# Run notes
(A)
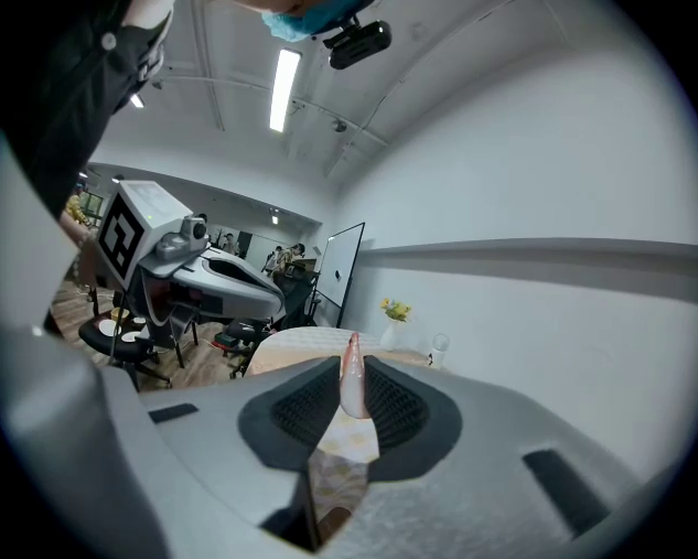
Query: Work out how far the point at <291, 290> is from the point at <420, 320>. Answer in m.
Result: Straight-line distance, the point at <291, 290> to the point at <420, 320>: 1.41 meters.
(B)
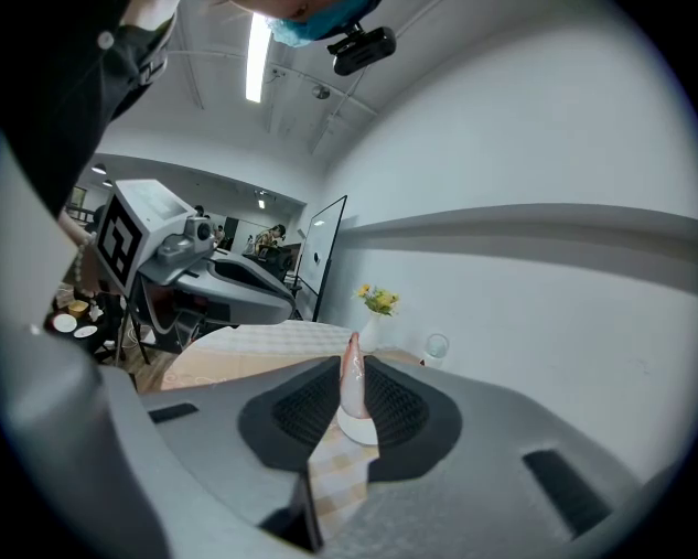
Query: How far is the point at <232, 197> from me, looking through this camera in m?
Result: The point at <232, 197> appears at a camera distance of 4.39 meters.
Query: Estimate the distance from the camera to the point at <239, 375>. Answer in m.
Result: From where the picture was taken, the point at <239, 375> is about 0.39 meters away.
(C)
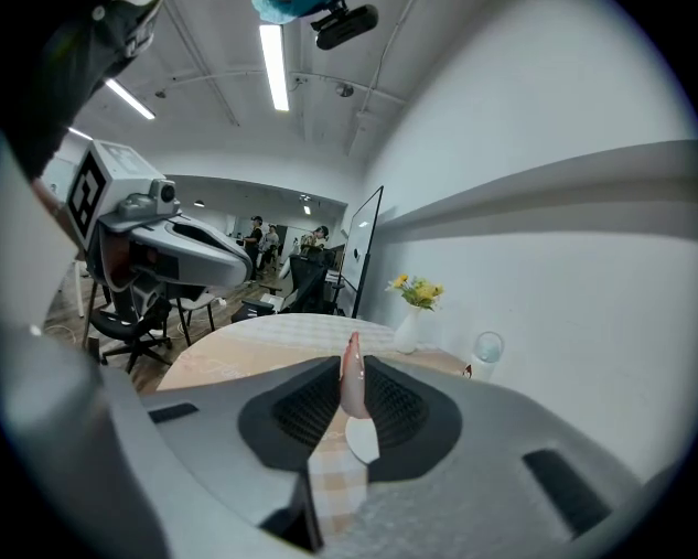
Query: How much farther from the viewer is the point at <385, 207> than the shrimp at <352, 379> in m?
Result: From the viewpoint, the point at <385, 207> is farther than the shrimp at <352, 379> by approximately 1.42 meters.
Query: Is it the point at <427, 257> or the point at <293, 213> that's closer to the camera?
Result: Between the point at <427, 257> and the point at <293, 213>, the one closer to the camera is the point at <427, 257>.
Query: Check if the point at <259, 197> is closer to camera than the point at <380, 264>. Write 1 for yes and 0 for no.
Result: 0
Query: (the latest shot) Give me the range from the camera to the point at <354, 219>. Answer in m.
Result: The range from the camera to the point at <354, 219> is 2.14 meters.
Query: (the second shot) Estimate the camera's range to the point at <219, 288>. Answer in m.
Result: The camera depth at the point at <219, 288> is 0.12 meters.
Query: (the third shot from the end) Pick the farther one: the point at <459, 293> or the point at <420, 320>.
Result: Given the point at <459, 293> and the point at <420, 320>, the farther one from the lens is the point at <420, 320>.
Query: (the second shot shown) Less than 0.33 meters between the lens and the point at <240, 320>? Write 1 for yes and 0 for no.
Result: 1
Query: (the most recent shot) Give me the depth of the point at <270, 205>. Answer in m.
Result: The range from the camera to the point at <270, 205> is 4.65 meters.
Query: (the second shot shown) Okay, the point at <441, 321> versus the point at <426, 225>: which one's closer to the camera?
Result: The nearer to the camera, of the point at <441, 321> and the point at <426, 225>, is the point at <441, 321>.
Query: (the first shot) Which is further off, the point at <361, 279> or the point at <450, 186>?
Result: Of the point at <361, 279> and the point at <450, 186>, the one farther from the camera is the point at <361, 279>.
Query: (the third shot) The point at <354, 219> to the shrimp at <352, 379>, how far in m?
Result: The point at <354, 219> and the shrimp at <352, 379> are 2.21 meters apart.
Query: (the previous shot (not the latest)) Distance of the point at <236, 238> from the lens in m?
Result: The distance from the camera to the point at <236, 238> is 4.65 meters.
